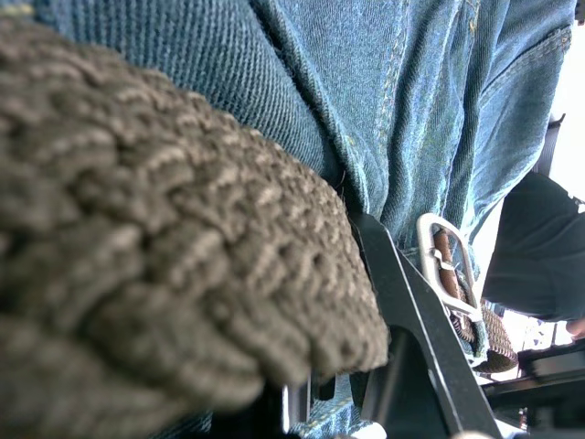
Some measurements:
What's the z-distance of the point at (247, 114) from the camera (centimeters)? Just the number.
7.5
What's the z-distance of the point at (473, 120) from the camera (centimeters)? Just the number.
22.5
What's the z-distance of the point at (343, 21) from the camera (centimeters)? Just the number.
10.1
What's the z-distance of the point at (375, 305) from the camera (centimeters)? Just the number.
6.4
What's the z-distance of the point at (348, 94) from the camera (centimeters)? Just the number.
10.8
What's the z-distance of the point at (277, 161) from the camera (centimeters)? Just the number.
6.8
